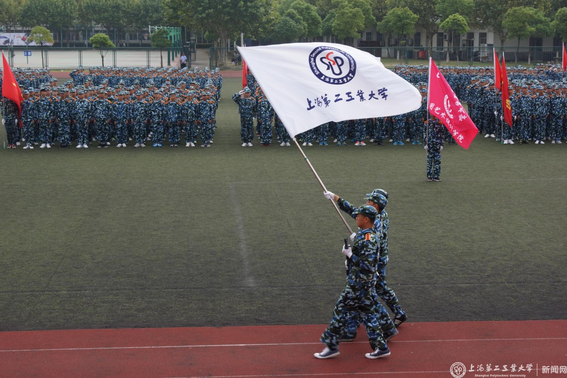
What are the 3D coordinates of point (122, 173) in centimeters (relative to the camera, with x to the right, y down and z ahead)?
(-380, -37, 1522)

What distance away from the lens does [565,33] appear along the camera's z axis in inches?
2186

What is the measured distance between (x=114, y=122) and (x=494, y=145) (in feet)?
37.1

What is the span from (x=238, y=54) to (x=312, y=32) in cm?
1662

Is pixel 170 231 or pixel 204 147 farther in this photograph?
pixel 204 147

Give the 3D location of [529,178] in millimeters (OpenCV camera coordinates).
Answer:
(5563, -236, 14586)

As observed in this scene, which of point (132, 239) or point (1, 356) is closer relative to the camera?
point (1, 356)

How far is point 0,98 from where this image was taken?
23859 mm

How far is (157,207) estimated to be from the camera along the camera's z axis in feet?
39.8

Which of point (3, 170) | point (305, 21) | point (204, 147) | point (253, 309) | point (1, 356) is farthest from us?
point (305, 21)

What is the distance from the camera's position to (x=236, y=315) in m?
7.39

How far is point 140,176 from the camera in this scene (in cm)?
1487

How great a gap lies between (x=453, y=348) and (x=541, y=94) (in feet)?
47.6

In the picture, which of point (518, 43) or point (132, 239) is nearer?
point (132, 239)

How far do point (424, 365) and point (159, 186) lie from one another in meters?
8.83

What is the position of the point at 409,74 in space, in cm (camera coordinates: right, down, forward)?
(613, -556, 3152)

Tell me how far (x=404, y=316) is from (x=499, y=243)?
365 cm

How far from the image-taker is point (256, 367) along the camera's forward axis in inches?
241

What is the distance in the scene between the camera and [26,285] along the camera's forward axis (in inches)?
322

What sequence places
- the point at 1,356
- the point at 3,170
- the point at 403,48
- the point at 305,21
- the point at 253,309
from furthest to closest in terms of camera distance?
the point at 305,21 → the point at 403,48 → the point at 3,170 → the point at 253,309 → the point at 1,356

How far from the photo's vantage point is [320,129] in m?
19.1

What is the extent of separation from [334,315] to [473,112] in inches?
672

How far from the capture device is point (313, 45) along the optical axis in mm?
7648
